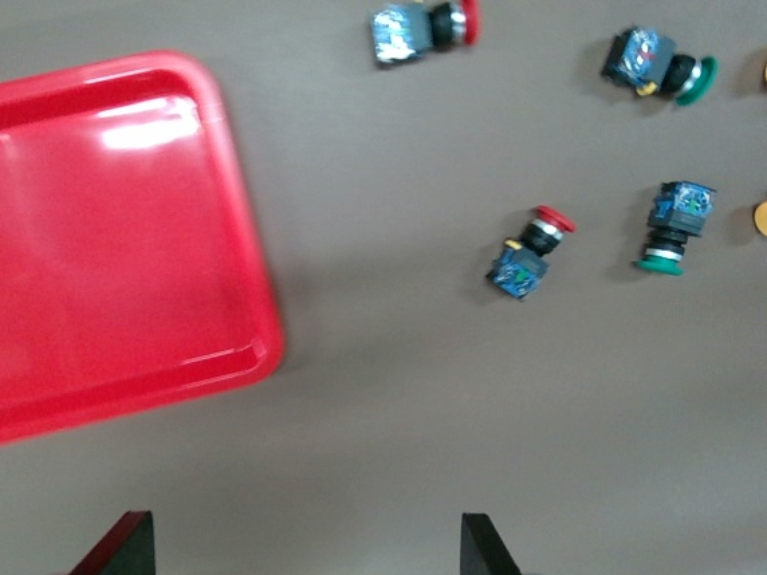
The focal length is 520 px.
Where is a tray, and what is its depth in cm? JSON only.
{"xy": [89, 284], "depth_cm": 43.4}
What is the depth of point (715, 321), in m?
0.507
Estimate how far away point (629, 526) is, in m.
0.570
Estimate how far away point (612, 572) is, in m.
0.587
